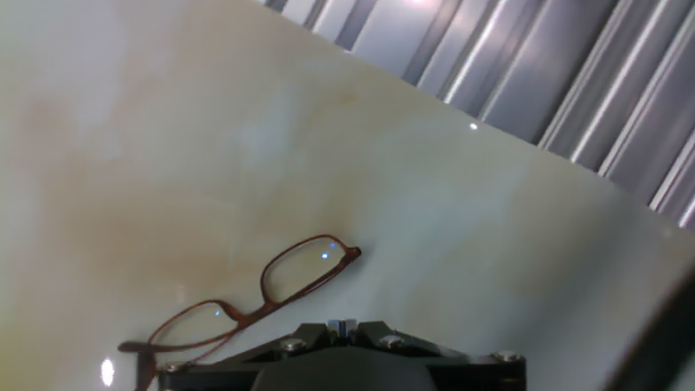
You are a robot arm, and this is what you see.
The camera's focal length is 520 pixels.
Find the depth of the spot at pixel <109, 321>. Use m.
Around 0.280 m.
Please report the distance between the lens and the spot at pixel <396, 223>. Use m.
Around 0.286 m.
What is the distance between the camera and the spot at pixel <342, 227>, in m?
Around 0.283 m.
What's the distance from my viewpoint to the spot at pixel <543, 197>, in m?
Around 0.289 m.
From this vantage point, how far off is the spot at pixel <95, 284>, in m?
Around 0.276 m.
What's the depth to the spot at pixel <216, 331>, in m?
Around 0.286 m.
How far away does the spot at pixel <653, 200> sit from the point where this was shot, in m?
Around 0.300 m.
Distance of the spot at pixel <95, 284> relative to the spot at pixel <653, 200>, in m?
Around 0.314 m.
